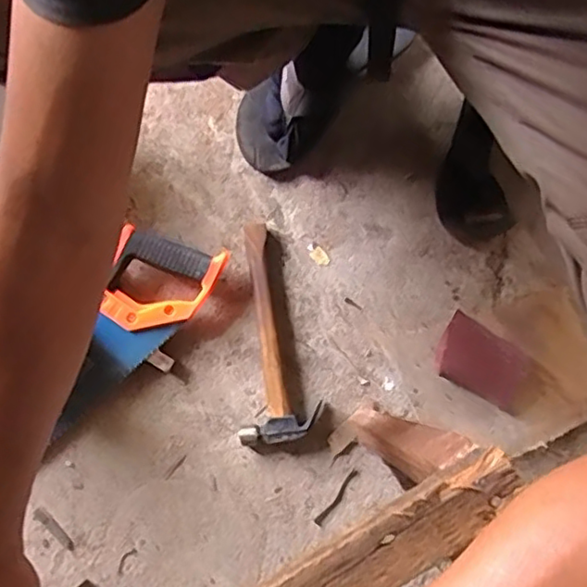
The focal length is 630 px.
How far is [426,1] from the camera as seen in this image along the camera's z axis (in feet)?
1.602

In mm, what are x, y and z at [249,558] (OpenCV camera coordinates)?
(-47, 285, 675)

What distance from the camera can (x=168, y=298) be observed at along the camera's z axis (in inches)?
28.51

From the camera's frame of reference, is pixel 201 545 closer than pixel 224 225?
Yes

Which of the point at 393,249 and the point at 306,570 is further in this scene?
the point at 393,249

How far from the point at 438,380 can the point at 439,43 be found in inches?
13.70

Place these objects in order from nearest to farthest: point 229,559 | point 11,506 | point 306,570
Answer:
point 306,570 < point 11,506 < point 229,559

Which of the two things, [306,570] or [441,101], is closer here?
[306,570]

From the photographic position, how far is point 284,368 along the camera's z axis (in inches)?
27.93

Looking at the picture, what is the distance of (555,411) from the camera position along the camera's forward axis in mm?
682

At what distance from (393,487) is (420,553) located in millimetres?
416

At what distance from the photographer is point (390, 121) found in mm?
765

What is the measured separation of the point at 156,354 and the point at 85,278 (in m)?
0.326

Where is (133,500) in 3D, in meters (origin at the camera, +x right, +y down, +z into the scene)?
(-0.175, 0.227, 0.688)

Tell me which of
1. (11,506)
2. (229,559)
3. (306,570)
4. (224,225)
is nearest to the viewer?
(306,570)

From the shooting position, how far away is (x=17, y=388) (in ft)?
1.283

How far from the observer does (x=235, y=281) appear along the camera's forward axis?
2.397 ft

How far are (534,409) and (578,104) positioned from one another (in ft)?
1.175

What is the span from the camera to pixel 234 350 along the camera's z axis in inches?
28.25

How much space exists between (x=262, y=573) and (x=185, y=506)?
4.26 inches

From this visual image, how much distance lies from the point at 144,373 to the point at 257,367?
0.126m

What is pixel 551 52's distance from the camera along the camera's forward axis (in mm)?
461

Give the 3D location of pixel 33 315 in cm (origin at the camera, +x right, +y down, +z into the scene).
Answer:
(-15.2, 1.3, 36.6)
